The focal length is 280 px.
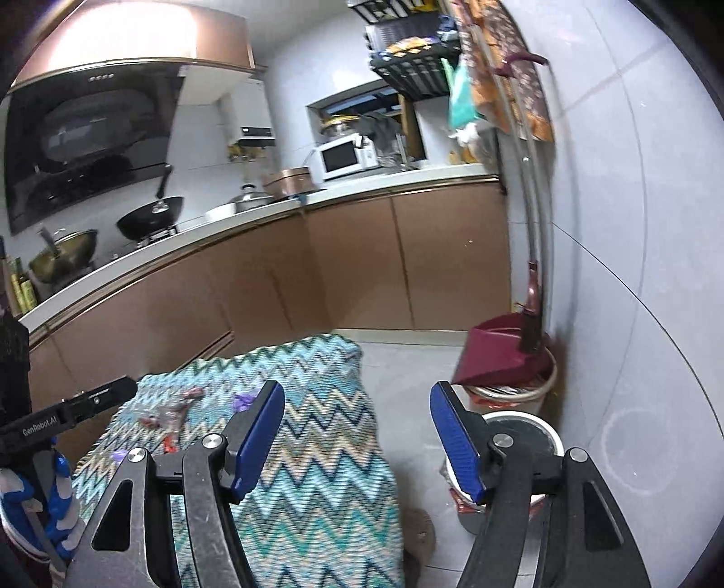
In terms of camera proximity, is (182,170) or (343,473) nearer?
(343,473)

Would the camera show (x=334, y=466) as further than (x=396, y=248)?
No

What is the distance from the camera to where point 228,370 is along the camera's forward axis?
0.573m

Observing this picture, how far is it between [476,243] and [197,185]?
1474mm

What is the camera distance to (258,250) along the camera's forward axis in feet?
3.385

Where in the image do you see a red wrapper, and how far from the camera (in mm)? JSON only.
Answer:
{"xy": [189, 392], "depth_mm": 518}

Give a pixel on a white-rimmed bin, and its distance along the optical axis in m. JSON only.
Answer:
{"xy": [550, 437], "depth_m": 0.442}

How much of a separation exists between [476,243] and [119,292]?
1227 millimetres

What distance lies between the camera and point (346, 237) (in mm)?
1236

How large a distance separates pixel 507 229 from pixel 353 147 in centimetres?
108.9

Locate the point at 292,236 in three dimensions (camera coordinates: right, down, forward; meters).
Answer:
(-0.296, -0.359, 1.212)

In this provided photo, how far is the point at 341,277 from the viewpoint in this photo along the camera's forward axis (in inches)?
53.03

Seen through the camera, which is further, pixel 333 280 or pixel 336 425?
pixel 333 280

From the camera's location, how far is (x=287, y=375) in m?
0.521

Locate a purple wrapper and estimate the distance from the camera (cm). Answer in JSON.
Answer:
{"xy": [242, 400], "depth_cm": 42.7}

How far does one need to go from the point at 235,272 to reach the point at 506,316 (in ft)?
3.039

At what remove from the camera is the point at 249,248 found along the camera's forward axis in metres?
0.990

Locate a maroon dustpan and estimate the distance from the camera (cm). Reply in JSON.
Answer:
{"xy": [498, 352], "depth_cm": 67.9}

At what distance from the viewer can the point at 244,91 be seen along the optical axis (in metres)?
1.258

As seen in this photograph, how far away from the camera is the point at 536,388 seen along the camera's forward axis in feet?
1.807

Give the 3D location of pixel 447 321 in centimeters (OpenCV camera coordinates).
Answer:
(40.6, 2.9, 122.2)
